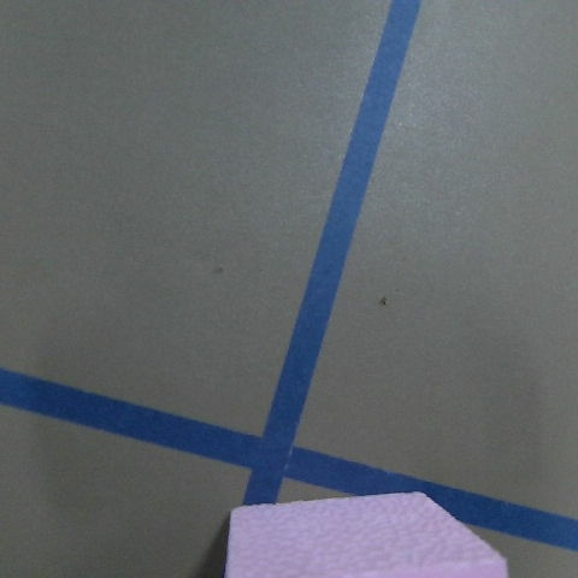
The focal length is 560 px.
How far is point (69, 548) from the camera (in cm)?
16.2
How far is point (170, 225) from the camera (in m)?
0.18
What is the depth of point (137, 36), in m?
0.18
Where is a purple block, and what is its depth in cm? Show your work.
Location: (388, 535)
Edges: (230, 535), (475, 535)
Apparent size = 475 − 230 = 245 px
Actual size ≈ 6.2 cm
Distance = focal length × actual size / apparent size = 560 × 6.2 / 245 = 14.2 cm
